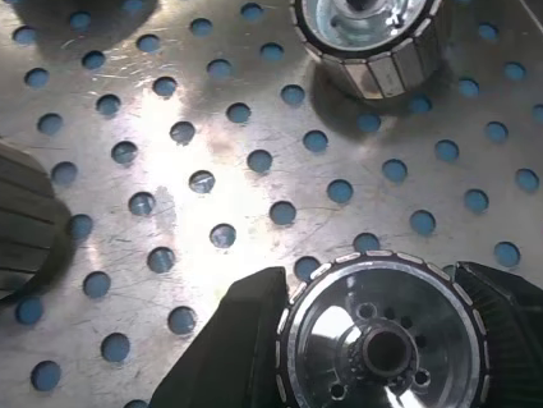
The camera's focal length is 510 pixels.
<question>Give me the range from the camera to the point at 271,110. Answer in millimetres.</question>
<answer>approx. 135 mm</answer>
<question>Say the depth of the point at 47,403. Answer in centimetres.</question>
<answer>approx. 10.9 cm</answer>
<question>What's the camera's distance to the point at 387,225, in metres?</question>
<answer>approx. 0.120 m</answer>
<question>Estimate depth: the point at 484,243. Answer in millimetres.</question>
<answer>approx. 117 mm</answer>
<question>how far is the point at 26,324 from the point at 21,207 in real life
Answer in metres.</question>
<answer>approx. 0.028 m</answer>
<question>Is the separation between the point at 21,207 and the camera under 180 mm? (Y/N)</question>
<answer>Y</answer>
